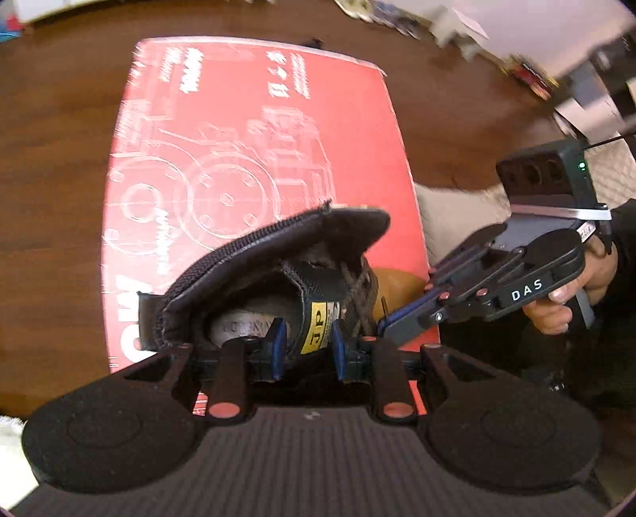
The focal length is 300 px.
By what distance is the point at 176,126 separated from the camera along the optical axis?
0.30 metres

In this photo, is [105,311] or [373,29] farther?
[373,29]

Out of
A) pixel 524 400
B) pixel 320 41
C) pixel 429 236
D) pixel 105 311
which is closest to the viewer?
pixel 524 400

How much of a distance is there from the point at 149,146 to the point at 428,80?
1.82 metres

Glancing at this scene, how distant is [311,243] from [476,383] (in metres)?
0.11

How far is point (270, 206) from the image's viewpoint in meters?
0.32

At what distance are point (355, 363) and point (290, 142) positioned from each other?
0.31 m

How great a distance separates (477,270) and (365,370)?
14.6cm

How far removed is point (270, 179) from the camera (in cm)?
33.1

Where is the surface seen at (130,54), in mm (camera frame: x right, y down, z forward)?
(-854, -934, 954)

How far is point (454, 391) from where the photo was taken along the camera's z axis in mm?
63

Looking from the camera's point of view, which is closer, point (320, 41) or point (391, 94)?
point (320, 41)

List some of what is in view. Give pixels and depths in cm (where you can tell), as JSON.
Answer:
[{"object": "red mat", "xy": [247, 131], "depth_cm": 33.4}, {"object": "dark wooden floor", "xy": [52, 139]}]

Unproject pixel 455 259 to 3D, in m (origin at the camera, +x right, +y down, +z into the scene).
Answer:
(0.112, 0.004, 0.214)

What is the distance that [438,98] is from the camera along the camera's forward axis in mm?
1516

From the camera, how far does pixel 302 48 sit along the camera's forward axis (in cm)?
39.5

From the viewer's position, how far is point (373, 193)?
14.80 inches

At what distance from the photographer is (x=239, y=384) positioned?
7.0 cm
